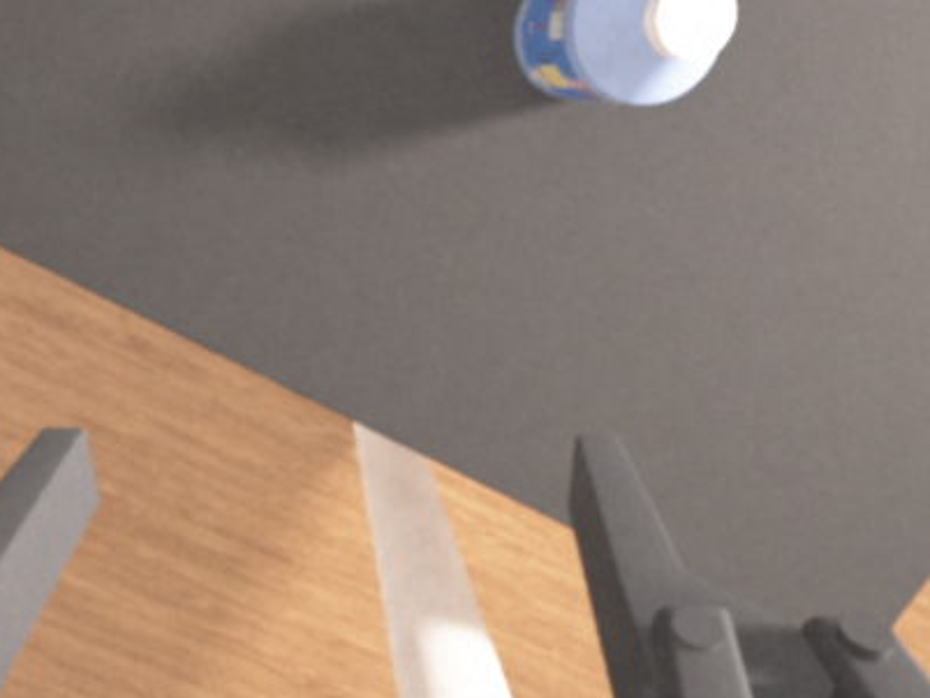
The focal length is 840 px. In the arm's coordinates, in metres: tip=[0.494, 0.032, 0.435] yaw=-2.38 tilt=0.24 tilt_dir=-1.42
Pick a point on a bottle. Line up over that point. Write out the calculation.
Bottle: pixel (625, 24)
Where the gripper would land: (304, 171)
Offset right in the picture ≈ 0.127 m
Offset up in the picture ≈ 0.071 m
Picture right, in the arm's axes = (cos(yaw), sin(yaw)) = (cos(-2.38), sin(-2.38)) = (-0.724, -0.690)
Picture up, in the arm's axes = (-sin(yaw), cos(yaw)) = (0.690, -0.724)
Move = offset right * picture right + offset up * picture up = 0.127 * (-0.724, -0.690) + 0.071 * (0.690, -0.724) = (-0.043, -0.139) m
New position = tip + move = (0.494, 0.032) + (-0.043, -0.139) = (0.451, -0.107) m
Length of the move = sqrt((-0.043)^2 + (-0.139)^2) = 0.145 m
Lined up before moving (within 0.02 m)? 0.145 >= 0.02, so no
